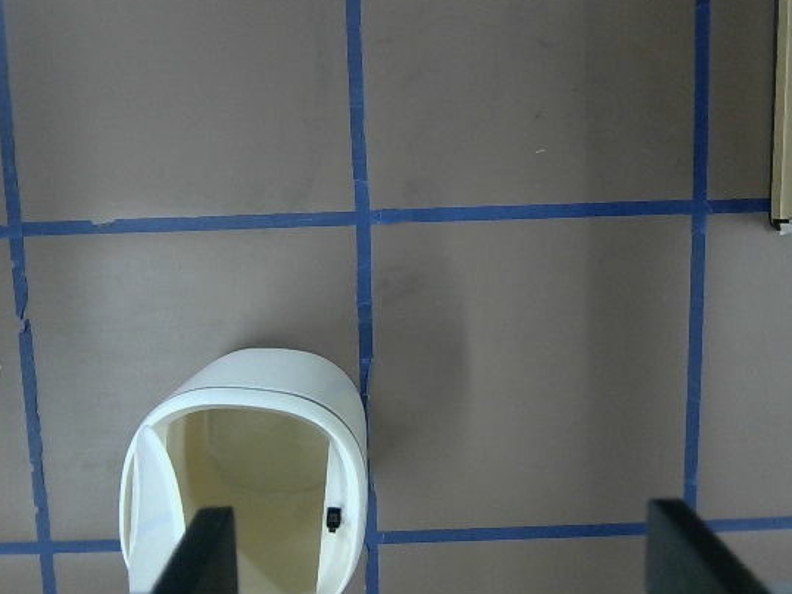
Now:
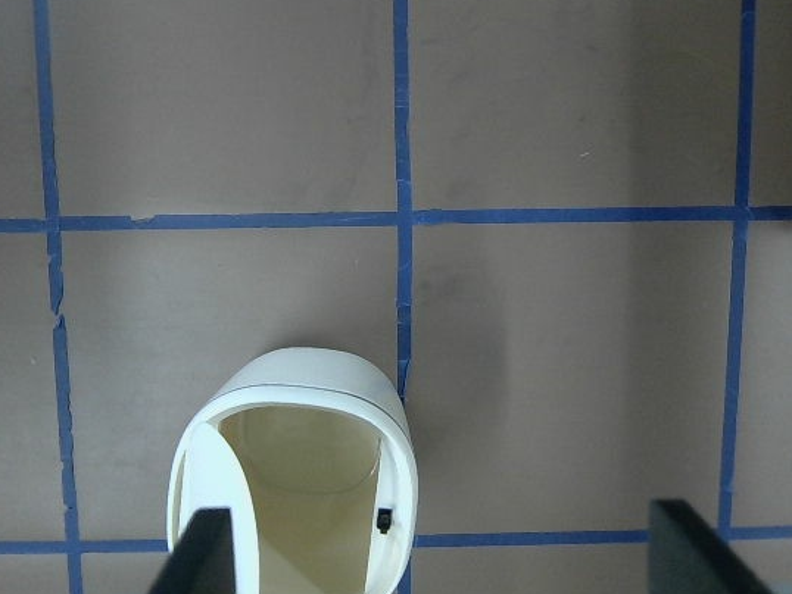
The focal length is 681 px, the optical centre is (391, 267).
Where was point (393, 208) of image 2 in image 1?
[351, 207]
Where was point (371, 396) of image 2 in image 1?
[322, 397]
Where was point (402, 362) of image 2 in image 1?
[364, 361]
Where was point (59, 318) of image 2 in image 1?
[24, 322]
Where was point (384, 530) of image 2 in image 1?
[333, 528]
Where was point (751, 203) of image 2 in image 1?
[709, 196]
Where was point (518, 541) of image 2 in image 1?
[484, 537]
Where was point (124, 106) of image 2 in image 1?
[81, 112]
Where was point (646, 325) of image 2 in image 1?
[607, 320]
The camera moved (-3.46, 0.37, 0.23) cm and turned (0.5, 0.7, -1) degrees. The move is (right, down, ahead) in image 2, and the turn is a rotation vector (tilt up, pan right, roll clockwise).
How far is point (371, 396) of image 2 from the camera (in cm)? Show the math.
In image 1: (322, 397)
Lens distortion: small
Without the rotation = (322, 397) rotated by (-0.5, -0.7, 1) degrees = (311, 402)
Disparity in x = 311 - 371 = -60 px
Pixels from centre = 311 - 391 = -80 px
Depth = (focal length × move right - pixels from centre × move ahead) / disparity = (681 × (-3.46) - (-80) × 0.23) / (-60) = (-2356.26 - (-18.4)) / (-60) = -2337.86 / (-60) = 39.0 cm
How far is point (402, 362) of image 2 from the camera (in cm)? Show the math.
In image 1: (364, 361)
Lens distortion: small
Without the rotation = (364, 361) rotated by (-0.5, -0.7, 1) degrees = (354, 367)
Disparity in x = 354 - 402 = -48 px
Pixels from centre = 354 - 391 = -37 px
Depth = (focal length × move right - pixels from centre × move ahead) / disparity = (681 × (-3.46) - (-37) × 0.23) / (-48) = (-2356.26 - (-8.51)) / (-48) = -2347.75 / (-48) = 48.9 cm
